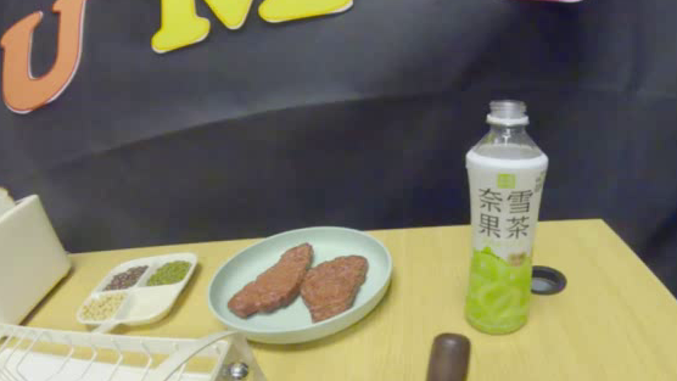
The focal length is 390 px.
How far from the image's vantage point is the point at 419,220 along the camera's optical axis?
62.1cm

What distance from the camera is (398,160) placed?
59.4 centimetres

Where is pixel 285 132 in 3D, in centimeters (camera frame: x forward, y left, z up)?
(60.4, 8.4, 10.6)

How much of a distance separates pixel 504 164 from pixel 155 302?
0.412 m

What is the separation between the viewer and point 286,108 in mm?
593

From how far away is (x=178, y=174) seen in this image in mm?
648

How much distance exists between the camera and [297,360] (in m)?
0.307

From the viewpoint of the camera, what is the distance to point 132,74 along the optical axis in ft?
1.937

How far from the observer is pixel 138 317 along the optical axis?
0.383m

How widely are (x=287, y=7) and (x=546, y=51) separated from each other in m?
0.392

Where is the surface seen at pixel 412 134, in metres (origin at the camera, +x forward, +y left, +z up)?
(0.579, -0.106, 0.099)

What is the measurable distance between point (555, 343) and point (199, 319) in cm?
36.2

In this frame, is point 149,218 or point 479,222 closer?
point 479,222

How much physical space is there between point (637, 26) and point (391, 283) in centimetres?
61.0

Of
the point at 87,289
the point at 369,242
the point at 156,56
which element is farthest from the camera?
the point at 156,56

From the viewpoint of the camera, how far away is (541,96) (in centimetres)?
52.8

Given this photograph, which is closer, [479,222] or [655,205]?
[479,222]

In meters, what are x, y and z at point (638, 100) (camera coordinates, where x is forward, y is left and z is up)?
(0.487, -0.465, 0.203)

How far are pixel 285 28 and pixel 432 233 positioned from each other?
42.0cm

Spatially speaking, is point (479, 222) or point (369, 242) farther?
point (369, 242)

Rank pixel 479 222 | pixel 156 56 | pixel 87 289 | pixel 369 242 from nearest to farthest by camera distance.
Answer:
pixel 479 222 < pixel 369 242 < pixel 87 289 < pixel 156 56

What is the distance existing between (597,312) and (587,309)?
0.011 metres

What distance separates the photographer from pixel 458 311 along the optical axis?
1.130ft
